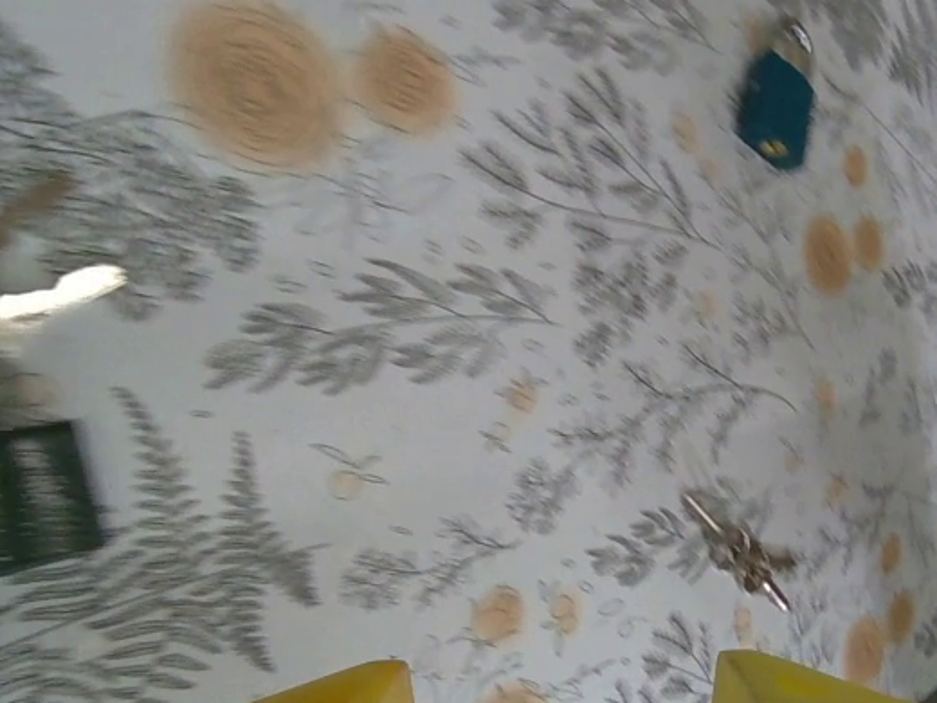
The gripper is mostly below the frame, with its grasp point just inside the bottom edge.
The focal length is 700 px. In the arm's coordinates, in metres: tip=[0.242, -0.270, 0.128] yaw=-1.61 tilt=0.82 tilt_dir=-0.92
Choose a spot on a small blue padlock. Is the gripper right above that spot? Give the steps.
Small blue padlock: pixel (775, 100)
Going straight down, the gripper lands at: (286, 581)
Offset right in the picture ≈ 0.193 m
Offset up in the picture ≈ 0.178 m
Picture right, in the arm's axes = (cos(yaw), sin(yaw)) = (cos(-1.61), sin(-1.61)) = (-0.039, -0.999)
Picture up, in the arm's axes = (-sin(yaw), cos(yaw)) = (0.999, -0.039)
Move = offset right × picture right + offset up × picture up = 0.193 × (-0.039, -0.999) + 0.178 × (0.999, -0.039) = (0.170, -0.200) m
New position = tip + move = (0.242, -0.270) + (0.170, -0.200) = (0.412, -0.470) m
Distance to move = √(0.170² + (-0.200)²) = 0.262 m
Lined up (within 0.02 m)? 0.262 ≥ 0.02, so no
